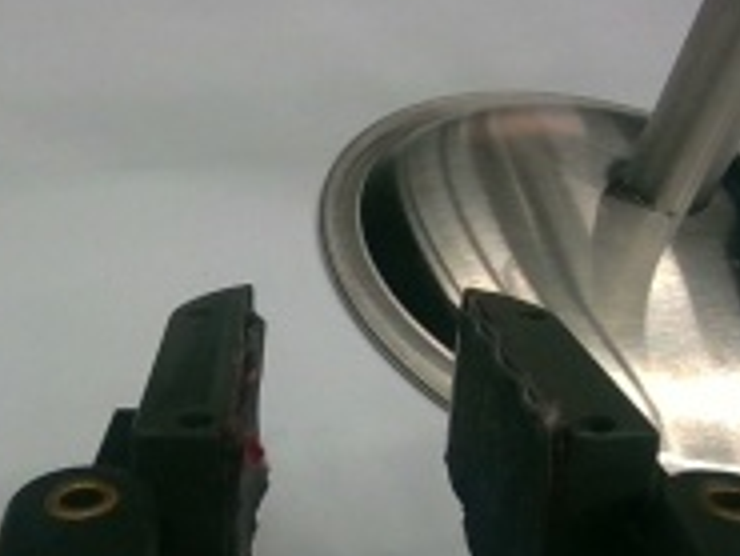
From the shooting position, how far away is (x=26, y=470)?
5.50 inches

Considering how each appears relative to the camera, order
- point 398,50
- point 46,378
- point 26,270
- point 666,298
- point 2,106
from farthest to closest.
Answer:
point 398,50
point 2,106
point 666,298
point 26,270
point 46,378

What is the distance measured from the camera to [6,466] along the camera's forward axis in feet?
0.456

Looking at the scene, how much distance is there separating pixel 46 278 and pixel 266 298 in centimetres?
4.6

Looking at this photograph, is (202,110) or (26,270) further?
(202,110)

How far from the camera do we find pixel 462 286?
0.191 meters

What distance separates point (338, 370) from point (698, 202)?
91 mm

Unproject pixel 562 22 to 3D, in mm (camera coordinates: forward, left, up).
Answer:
(320, -66, 89)

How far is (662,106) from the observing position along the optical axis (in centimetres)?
19.0

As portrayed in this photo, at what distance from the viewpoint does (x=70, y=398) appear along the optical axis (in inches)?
6.01

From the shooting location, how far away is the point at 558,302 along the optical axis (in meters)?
0.193

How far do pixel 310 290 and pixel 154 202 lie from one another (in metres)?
0.045

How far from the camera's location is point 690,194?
0.648ft

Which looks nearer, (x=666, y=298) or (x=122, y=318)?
(x=122, y=318)

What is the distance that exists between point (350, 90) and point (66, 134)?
0.276ft

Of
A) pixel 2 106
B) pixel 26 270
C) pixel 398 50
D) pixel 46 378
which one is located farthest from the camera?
pixel 398 50

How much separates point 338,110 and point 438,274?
0.248 feet

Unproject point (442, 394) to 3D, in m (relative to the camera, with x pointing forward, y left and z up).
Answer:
(0.166, -0.013, -0.022)

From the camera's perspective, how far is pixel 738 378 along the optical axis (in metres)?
0.185

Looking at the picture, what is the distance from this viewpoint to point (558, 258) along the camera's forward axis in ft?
0.672

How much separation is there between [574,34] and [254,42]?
11.4 centimetres

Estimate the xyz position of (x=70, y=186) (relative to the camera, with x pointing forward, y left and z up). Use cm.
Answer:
(20.0, 7.1, 2.2)

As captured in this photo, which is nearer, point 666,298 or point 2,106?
point 666,298
